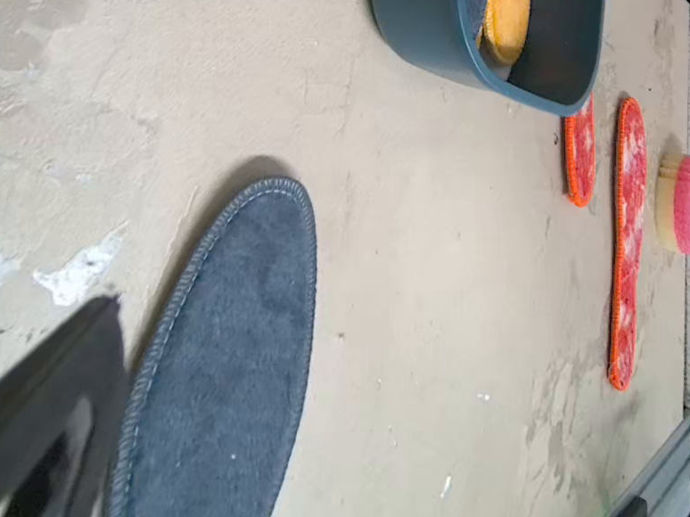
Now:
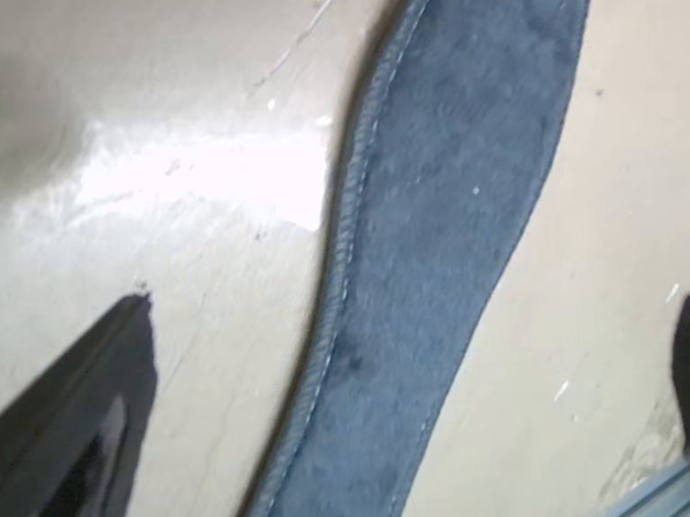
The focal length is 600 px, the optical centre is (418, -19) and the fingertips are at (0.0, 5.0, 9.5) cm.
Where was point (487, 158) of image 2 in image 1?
[240, 425]
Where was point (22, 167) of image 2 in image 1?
out of view
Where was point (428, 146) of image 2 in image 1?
[185, 433]
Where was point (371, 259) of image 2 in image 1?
out of view
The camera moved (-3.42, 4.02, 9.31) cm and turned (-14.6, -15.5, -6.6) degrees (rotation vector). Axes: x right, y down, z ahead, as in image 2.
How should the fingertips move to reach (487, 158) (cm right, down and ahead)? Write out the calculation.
In image 1: (240, 425)
Lens distortion: small
With the camera's turn undone = (240, 425) rotated by (14.6, 15.5, 6.6) degrees = (386, 198)
Disparity in x = 386 - 487 = -101 px
Pixels from centre = 386 - 418 = -32 px
Depth = (focal length × move right - pixels from centre × move ahead) / disparity = (600 × (-3.42) - (-32) × 9.31) / (-101) = (-2052 - (-297.92)) / (-101) = -1754.08 / (-101) = 17.4 cm
Right of the camera ≈ 2.0 cm
Down from the camera ≈ 4.8 cm
Offset = (right, down, depth) - fingertips = (2.0, 4.8, 17.4) - (0.0, 5.0, 9.5) = (2.0, -0.2, 7.9) cm
Would the fingertips close on that exact spot? no
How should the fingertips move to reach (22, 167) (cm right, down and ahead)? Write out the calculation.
In image 1: out of view, so can't triangulate
Estimated depth ≈ 11.1 cm
Right of the camera ≈ -7.3 cm
Down from the camera ≈ 3.2 cm
Offset = (right, down, depth) - fingertips = (-7.3, 3.2, 11.1) - (0.0, 5.0, 9.5) = (-7.3, -1.8, 1.6) cm
Would the fingertips close on that exact spot? no
